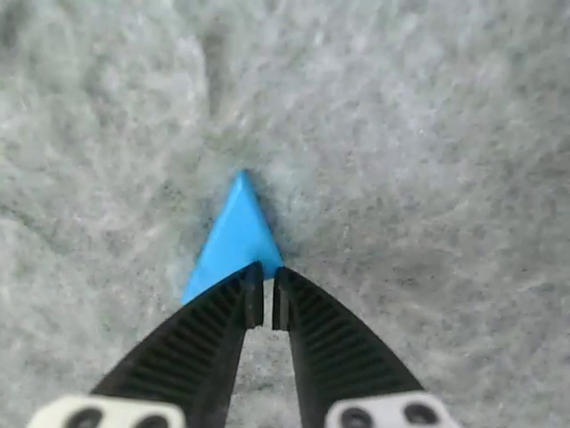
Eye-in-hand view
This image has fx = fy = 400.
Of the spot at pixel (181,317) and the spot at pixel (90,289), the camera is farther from the spot at pixel (90,289).
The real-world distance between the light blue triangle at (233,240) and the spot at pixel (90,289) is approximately 52 millimetres.
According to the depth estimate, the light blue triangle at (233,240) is 116 millimetres from the camera.
